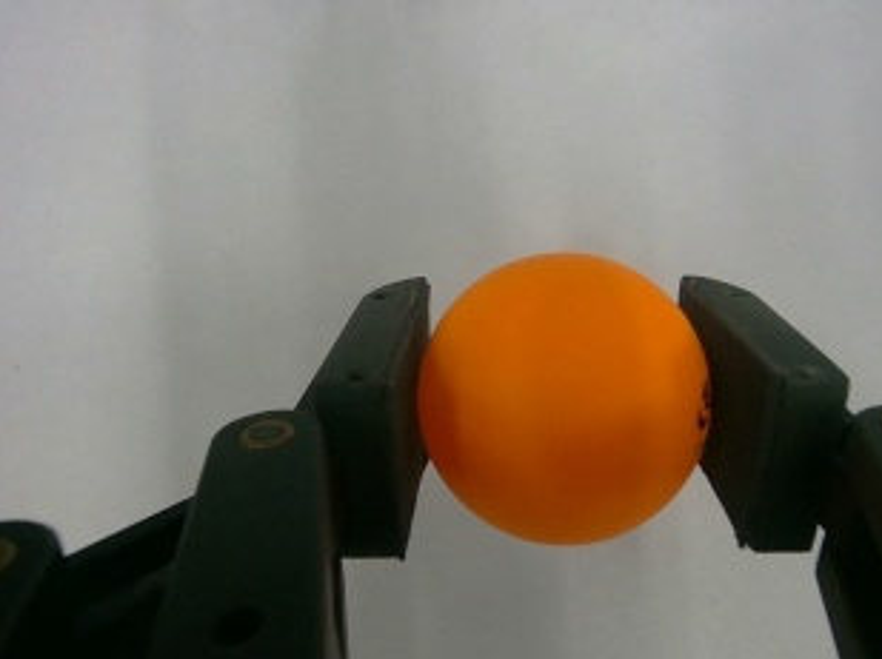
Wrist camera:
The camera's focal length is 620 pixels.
8 cm wide hole, the orange ball at (563, 377) pass or not
Answer: yes
I want to know how far the orange ball at (563, 377) is from the camera. In centimeters, please. Just the number.
Answer: 7.8
